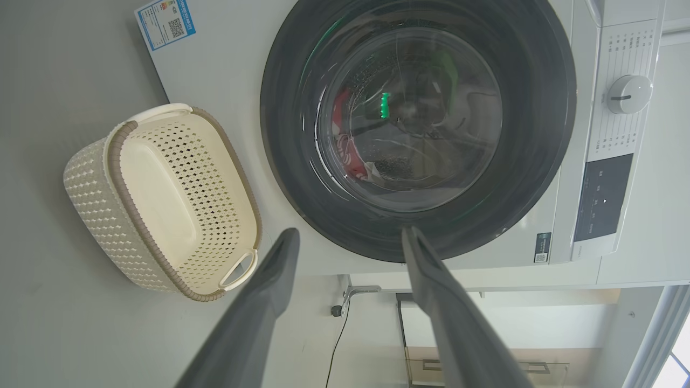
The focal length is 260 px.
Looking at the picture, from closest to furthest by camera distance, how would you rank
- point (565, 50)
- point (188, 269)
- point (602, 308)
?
point (565, 50)
point (188, 269)
point (602, 308)

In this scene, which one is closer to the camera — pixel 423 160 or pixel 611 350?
pixel 423 160

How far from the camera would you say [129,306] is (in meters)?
0.391

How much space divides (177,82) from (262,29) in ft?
0.580

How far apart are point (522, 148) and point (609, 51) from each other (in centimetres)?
15.6

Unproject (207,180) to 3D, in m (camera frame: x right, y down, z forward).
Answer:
(-0.253, -0.046, 0.479)

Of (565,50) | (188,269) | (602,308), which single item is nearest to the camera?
(565,50)

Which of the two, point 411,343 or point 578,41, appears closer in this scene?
point 578,41

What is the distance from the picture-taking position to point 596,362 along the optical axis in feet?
9.708

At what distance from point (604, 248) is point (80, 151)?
0.826 meters

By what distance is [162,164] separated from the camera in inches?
17.71

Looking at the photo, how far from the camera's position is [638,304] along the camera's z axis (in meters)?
2.291

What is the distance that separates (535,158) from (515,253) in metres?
0.187

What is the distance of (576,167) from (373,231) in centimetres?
33.7

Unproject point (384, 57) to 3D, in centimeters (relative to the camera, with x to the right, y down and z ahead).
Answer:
(6.1, -23.2, 40.8)

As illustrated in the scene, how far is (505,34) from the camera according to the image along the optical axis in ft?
1.089

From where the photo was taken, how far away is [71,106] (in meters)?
0.314

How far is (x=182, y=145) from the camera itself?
0.446 m

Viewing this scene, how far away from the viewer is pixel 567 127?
35.2 cm

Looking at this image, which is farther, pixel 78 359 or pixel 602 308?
pixel 602 308

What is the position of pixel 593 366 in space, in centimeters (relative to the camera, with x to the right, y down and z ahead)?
(298.6, 193.2, 299.3)

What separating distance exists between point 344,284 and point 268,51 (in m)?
1.109

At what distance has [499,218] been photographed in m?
0.419
